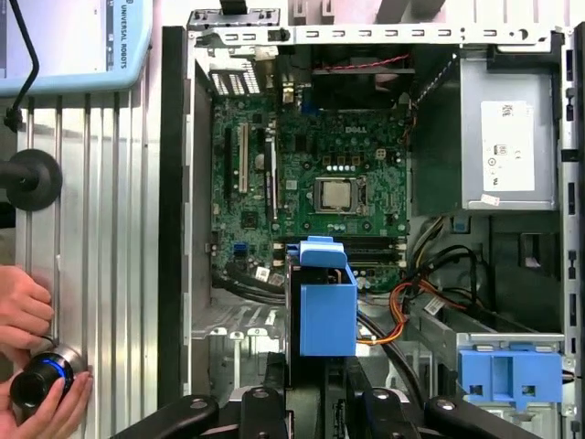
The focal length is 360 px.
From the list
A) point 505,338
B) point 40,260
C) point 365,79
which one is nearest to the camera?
point 505,338

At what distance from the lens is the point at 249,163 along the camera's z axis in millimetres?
454

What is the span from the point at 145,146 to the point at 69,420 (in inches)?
14.13

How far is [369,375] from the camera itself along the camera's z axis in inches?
18.14

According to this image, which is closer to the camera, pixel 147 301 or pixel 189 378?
pixel 189 378

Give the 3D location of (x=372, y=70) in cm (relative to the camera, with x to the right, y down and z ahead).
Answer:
(6.9, -13.2, 31.0)

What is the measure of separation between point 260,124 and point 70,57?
0.255 metres

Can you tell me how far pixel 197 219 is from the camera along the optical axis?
1.333ft

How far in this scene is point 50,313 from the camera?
1.515ft

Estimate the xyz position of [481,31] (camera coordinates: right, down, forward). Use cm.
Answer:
(15.7, -16.0, 29.7)

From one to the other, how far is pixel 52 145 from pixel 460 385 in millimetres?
553

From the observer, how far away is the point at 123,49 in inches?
17.44

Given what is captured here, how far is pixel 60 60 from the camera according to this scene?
452 millimetres

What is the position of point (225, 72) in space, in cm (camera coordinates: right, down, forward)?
(-6.9, -15.4, 36.6)

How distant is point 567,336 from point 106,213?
0.521 meters

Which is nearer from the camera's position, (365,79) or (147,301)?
(365,79)

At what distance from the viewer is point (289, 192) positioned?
0.455m

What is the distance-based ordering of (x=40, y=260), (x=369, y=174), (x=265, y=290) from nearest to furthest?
(x=265, y=290)
(x=369, y=174)
(x=40, y=260)

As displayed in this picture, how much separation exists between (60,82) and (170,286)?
13.16 inches

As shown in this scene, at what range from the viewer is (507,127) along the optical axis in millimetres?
309

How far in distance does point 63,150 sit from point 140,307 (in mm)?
237

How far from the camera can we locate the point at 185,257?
0.999ft
